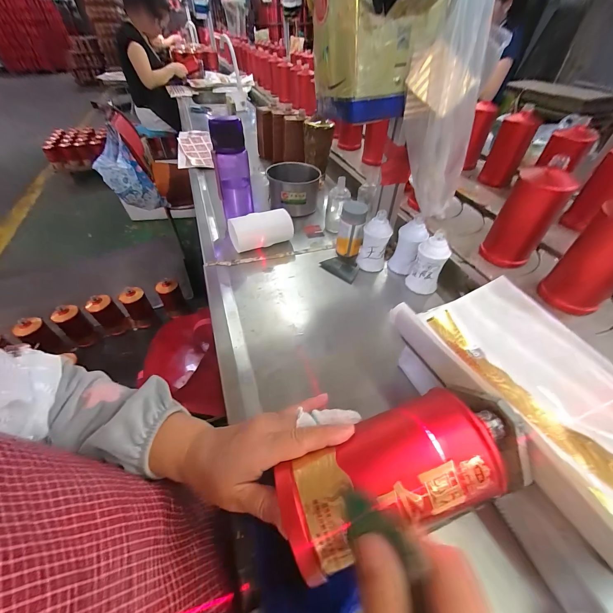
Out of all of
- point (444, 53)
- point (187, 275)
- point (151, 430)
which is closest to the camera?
point (151, 430)

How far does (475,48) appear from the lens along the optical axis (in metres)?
0.346

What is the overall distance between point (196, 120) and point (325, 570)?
189.5 cm

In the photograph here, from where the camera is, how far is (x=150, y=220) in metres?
2.027

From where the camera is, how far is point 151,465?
0.855 feet

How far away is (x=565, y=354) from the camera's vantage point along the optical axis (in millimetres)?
380

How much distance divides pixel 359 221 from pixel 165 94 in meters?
2.055

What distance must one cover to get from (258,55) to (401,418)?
2306 mm

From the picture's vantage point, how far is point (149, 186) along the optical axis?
123.1cm

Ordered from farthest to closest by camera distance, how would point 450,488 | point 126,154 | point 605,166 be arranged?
point 126,154 > point 605,166 > point 450,488

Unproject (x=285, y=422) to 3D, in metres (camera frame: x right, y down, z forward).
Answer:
(-0.019, 0.103, 0.249)

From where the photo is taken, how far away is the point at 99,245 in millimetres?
1983

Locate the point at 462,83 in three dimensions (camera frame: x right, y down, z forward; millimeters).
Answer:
(204, -291, 365)

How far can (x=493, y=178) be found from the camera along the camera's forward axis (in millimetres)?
825

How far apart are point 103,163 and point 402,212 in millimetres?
1103

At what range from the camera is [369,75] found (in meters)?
0.359

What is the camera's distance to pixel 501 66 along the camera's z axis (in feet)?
4.358

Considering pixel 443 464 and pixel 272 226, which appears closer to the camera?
pixel 443 464

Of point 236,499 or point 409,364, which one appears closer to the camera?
point 236,499

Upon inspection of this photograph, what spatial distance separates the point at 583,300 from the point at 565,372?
0.182 metres

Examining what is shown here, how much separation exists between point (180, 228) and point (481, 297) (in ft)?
6.267

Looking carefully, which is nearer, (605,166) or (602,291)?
(602,291)

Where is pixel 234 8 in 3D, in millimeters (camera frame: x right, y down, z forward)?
(-404, -1663, 1557)
